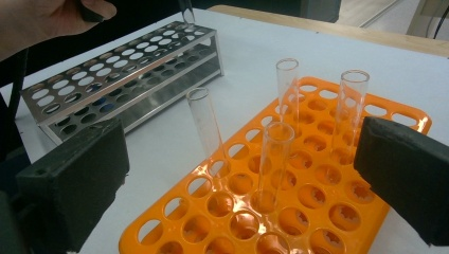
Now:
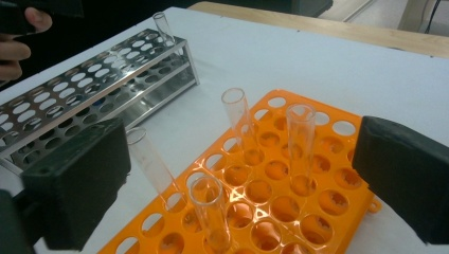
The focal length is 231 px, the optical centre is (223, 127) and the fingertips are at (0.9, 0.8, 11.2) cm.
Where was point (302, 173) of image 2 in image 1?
[341, 146]
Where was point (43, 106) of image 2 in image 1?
[62, 92]
